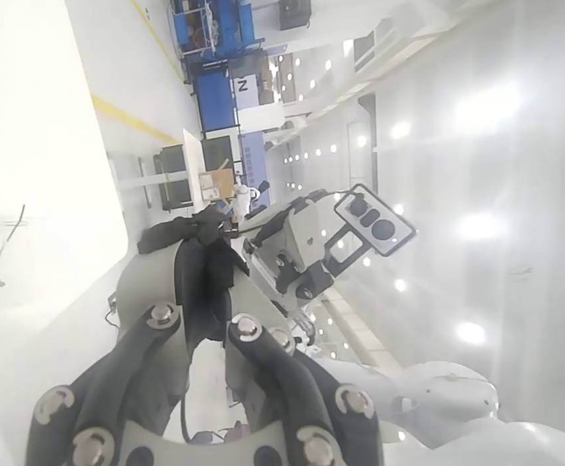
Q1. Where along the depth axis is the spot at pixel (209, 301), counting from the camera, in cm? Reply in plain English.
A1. In camera coordinates, the spot at pixel (209, 301) has a depth of 11.1 cm.

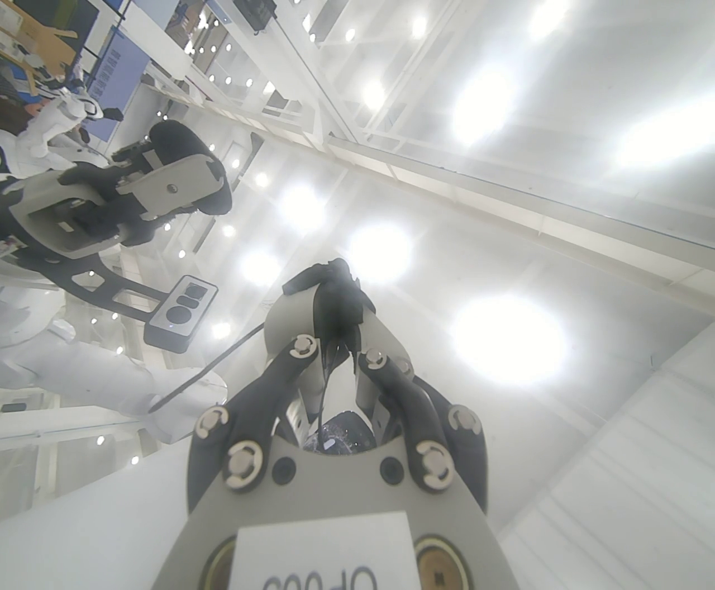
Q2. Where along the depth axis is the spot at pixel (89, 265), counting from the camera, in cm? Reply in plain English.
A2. In camera coordinates, the spot at pixel (89, 265) has a depth of 19.6 cm.

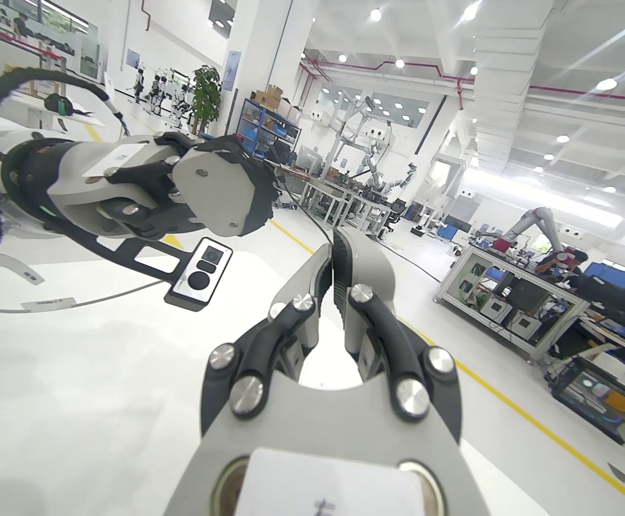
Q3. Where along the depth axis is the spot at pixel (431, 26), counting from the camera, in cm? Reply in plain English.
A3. In camera coordinates, the spot at pixel (431, 26) has a depth of 410.9 cm.

